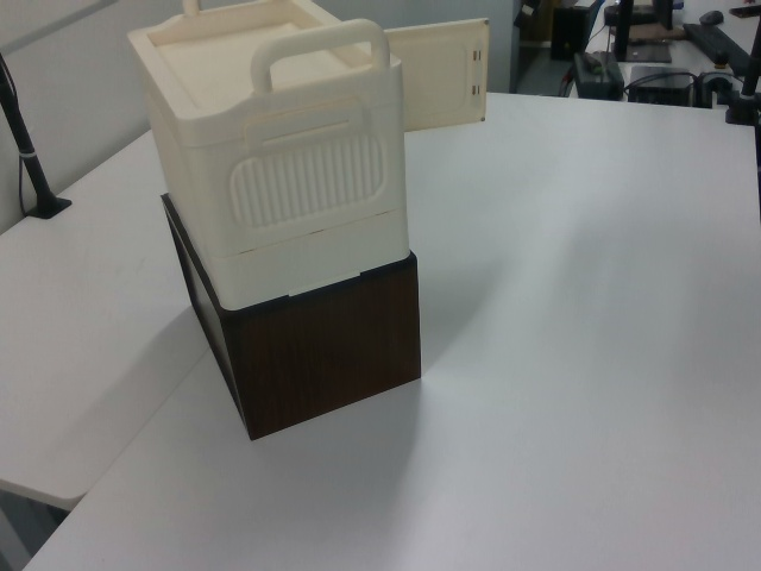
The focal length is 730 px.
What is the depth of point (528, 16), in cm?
110.5
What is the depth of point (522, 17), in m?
1.11
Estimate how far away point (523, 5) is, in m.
1.11
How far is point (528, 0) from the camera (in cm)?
107.7
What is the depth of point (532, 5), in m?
1.08
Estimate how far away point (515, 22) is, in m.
1.12
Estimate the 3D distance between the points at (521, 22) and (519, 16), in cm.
1.1
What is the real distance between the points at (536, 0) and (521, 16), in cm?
4.1
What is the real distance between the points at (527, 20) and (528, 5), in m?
0.03
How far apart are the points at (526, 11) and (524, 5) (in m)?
0.01
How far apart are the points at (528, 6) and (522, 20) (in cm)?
2.4
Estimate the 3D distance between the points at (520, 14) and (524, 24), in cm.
1.6
